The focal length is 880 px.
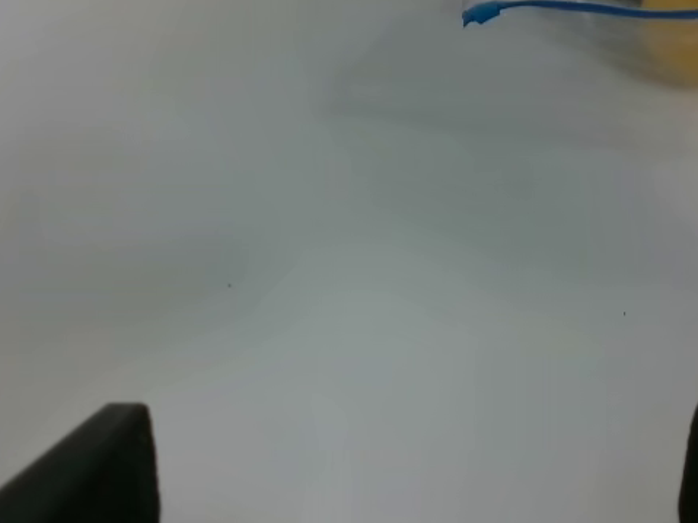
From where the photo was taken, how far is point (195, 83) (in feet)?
1.641

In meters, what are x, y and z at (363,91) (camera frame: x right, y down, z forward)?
(0.008, -0.097, 0.499)

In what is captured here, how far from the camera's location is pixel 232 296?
418 mm

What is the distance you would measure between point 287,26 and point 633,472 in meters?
0.319

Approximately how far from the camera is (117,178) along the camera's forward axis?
45.9 centimetres

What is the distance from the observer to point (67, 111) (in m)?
0.486

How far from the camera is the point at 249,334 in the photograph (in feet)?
1.332

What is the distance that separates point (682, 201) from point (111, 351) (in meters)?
0.293

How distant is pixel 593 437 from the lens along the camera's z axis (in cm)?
37.8

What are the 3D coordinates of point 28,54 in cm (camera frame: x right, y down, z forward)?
(-18.1, -11.7, 51.2)

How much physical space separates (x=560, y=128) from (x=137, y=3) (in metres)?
0.263

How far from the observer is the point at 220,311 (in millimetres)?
413

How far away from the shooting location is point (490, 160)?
47.0 cm

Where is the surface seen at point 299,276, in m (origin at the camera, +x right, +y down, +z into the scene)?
(-0.024, 0.007, 0.425)

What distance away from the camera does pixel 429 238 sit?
439 mm

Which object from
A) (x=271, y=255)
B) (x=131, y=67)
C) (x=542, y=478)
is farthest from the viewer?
(x=131, y=67)

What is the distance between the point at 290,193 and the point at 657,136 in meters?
0.205

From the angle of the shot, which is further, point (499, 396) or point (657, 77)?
point (657, 77)

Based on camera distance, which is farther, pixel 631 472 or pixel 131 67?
pixel 131 67

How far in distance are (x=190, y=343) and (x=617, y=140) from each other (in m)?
0.254

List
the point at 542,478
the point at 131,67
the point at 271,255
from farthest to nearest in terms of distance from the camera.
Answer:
the point at 131,67
the point at 271,255
the point at 542,478

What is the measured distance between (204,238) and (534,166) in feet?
0.579
